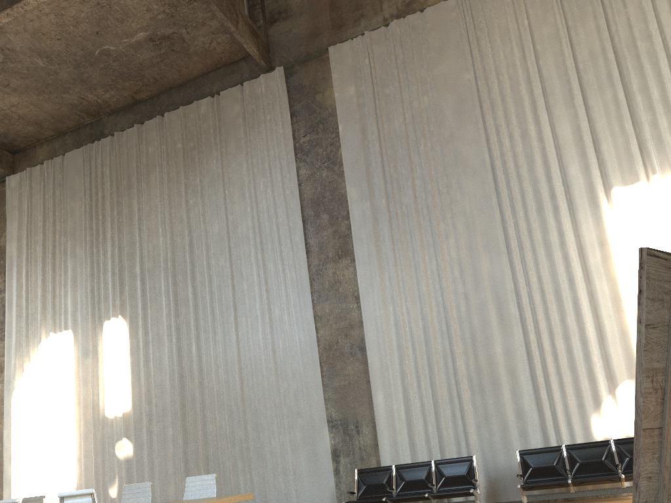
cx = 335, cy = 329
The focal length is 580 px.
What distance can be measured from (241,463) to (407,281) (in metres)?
4.41

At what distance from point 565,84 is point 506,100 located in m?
0.91

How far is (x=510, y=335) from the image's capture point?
8.90 meters

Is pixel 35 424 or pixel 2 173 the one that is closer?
pixel 35 424

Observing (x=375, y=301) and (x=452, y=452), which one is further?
(x=375, y=301)

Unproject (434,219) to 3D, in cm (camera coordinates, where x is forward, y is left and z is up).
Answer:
(963, -165, 184)

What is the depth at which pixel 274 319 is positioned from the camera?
10.6 metres

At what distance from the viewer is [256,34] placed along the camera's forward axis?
11312 mm

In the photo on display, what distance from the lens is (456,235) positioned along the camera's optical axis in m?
9.48

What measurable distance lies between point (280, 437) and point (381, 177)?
491 cm

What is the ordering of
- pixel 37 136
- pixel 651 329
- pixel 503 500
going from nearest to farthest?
pixel 651 329 < pixel 503 500 < pixel 37 136

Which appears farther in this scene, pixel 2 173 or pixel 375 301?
pixel 2 173

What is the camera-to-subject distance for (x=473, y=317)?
9161 mm

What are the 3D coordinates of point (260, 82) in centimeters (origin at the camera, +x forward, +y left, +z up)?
(1155, 151, 495)

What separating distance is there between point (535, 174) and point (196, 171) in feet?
21.8

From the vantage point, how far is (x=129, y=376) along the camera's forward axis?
462 inches

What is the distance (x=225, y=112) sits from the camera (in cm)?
1179

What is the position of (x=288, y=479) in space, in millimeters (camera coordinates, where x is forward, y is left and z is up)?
(9946, 809, -2599)

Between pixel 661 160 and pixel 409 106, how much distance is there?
164 inches

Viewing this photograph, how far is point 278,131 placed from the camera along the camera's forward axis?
11205 millimetres

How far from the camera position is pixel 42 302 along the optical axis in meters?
12.9

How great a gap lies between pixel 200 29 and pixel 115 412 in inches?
303

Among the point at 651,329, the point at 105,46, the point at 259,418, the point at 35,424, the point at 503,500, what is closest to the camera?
the point at 651,329
